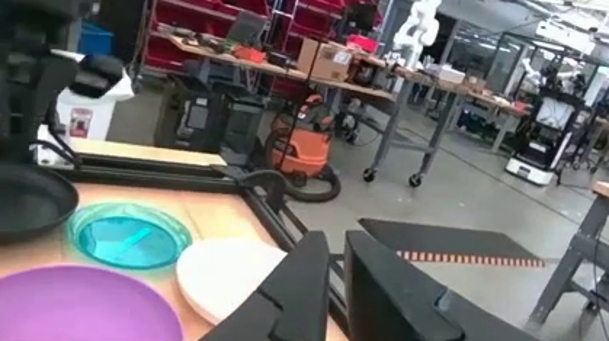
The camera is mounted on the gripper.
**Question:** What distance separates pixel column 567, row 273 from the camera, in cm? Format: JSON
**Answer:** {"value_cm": 253.2}

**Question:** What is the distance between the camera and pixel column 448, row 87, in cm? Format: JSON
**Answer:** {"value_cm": 366.2}

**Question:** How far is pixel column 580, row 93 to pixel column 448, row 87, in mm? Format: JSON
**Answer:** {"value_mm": 2531}

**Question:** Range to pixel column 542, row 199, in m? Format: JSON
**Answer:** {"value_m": 5.087}

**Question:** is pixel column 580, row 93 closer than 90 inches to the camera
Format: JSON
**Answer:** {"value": false}

